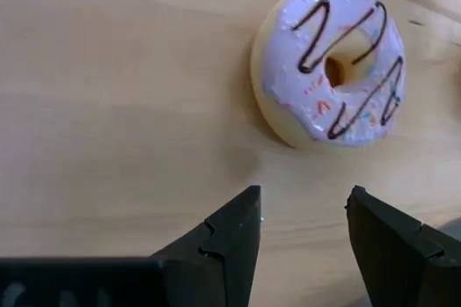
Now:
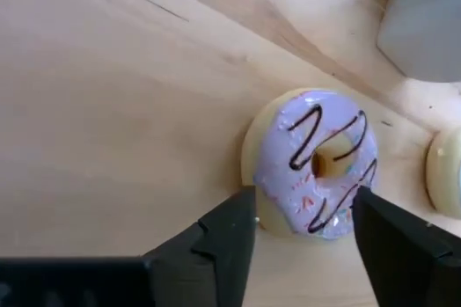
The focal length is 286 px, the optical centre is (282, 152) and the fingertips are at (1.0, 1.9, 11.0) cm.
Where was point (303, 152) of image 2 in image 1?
[313, 53]
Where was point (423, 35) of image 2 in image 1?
out of view
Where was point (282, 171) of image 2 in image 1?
[291, 76]
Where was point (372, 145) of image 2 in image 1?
[395, 41]
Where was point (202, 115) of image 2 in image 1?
[203, 29]
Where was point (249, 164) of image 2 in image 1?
[258, 73]
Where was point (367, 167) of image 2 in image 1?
[390, 66]
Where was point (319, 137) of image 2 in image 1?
[330, 36]
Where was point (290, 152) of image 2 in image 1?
[298, 54]
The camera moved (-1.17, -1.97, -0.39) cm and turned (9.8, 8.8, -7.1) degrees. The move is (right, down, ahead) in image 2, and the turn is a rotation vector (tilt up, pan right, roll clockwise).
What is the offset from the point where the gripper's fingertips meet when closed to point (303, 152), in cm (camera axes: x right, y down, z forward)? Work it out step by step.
Same point in image 1: (313, 53)
Lens distortion: small
With the camera's turn undone = (313, 53) rotated by (-9.8, -8.8, 7.1) degrees = (277, 107)
Disparity in y = 107 - 152 = -45 px
Pixels from centre = 107 - 152 = -45 px
Depth = (focal length × move down - pixels from centre × move ahead) / disparity = (286 × (-1.97) - (-45) × (-0.39)) / (-45) = (-563.42 - 17.55) / (-45) = -580.97 / (-45) = 12.9 cm
Right of the camera = (x - centre x) × depth / focal length = (303 - 282) × 12.9 / 286 = 0.9 cm
Down from the camera = (y - centre y) × depth / focal length = (152 - 152) × 12.9 / 286 = 0.0 cm
From the fingertips = (right, down, depth) - fingertips = (0.9, 0.0, 12.9) - (1.0, 1.9, 11.0) = (-0.1, -1.9, 1.9) cm
Between the fingers? no
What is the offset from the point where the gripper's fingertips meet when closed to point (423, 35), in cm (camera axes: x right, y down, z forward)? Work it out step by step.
Same point in image 1: out of view, so can't triangulate
Depth ≈ 18.1 cm
Right of the camera = (x - centre x) × depth / focal length = (423 - 282) × 18.1 / 286 = 8.9 cm
Down from the camera = (y - centre y) × depth / focal length = (35 - 152) × 18.1 / 286 = -7.4 cm
From the fingertips = (right, down, depth) - fingertips = (8.9, -7.4, 18.1) - (1.0, 1.9, 11.0) = (7.9, -9.3, 7.1) cm
Between the fingers? no
